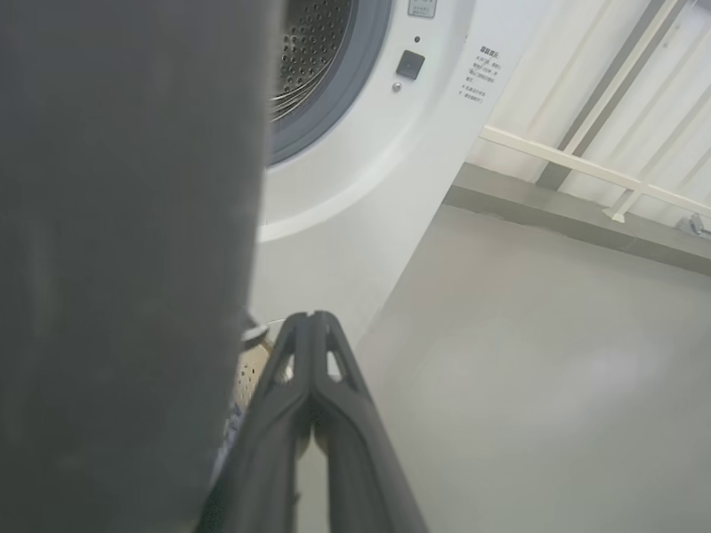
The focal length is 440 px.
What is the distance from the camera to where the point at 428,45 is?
40.9 cm

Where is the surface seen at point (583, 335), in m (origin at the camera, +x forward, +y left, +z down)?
(1.122, -0.566, 0.173)

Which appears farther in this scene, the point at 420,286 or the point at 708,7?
the point at 708,7

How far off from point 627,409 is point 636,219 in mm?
1077

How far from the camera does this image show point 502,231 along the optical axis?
145.8cm

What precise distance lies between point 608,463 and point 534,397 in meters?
0.160

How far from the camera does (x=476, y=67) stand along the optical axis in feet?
1.352

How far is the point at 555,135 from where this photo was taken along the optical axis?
5.083ft

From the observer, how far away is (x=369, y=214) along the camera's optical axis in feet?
1.614

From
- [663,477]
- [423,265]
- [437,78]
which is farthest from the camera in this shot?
[423,265]

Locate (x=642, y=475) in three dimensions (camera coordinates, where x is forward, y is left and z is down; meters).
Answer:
(0.803, -0.517, 0.379)

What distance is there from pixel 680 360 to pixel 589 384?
439mm

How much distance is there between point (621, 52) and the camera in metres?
1.392

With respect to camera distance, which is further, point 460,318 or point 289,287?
point 460,318

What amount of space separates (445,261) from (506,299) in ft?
0.581

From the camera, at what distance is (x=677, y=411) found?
101.3cm

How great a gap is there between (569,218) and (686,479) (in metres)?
0.963

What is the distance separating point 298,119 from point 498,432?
2.004 feet

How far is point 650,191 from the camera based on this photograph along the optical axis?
1619mm

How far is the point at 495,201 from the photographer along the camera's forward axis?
1508 millimetres

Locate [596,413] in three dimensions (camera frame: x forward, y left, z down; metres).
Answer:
(0.897, -0.483, 0.296)

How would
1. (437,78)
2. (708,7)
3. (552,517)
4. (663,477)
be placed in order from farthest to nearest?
(708,7), (663,477), (552,517), (437,78)

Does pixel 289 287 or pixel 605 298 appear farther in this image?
pixel 605 298
